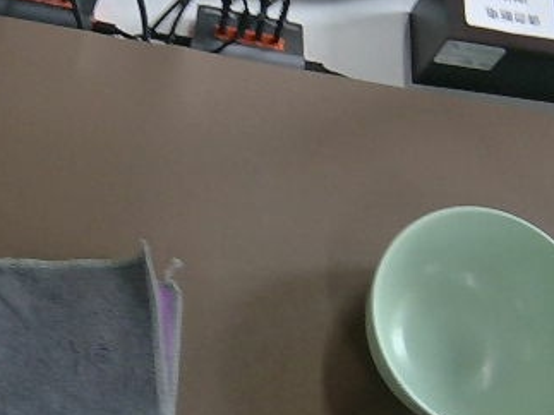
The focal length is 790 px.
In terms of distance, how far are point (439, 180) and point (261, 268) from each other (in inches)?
5.71

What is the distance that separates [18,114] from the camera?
499mm

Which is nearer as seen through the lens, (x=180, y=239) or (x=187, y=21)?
(x=180, y=239)

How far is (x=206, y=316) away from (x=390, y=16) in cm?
41.0

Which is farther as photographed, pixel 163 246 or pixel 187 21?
pixel 187 21

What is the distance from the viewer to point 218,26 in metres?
0.665

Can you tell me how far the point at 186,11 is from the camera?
2.273 ft

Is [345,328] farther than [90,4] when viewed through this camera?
No

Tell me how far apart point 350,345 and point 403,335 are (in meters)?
0.034

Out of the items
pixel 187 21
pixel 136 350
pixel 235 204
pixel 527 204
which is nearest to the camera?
pixel 136 350

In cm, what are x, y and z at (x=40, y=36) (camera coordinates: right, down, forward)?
(-16.0, -11.6, 52.7)

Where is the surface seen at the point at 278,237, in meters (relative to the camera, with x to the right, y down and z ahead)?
(0.001, 0.019, 0.506)

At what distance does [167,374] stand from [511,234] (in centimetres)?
22.2

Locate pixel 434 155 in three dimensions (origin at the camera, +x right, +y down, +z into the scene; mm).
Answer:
(108, -36, 562)

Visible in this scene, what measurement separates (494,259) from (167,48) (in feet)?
0.844

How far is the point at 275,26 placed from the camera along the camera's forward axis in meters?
0.684

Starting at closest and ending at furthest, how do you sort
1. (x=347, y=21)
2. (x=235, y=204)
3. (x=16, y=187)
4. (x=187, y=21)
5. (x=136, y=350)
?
(x=136, y=350) < (x=16, y=187) < (x=235, y=204) < (x=187, y=21) < (x=347, y=21)

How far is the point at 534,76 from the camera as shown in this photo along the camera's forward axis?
2.368 ft

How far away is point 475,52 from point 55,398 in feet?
1.518

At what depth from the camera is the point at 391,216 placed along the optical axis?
53.3cm

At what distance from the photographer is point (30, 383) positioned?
42.2 cm

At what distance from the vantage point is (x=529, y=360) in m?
0.490

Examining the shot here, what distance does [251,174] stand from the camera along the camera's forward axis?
20.54 inches
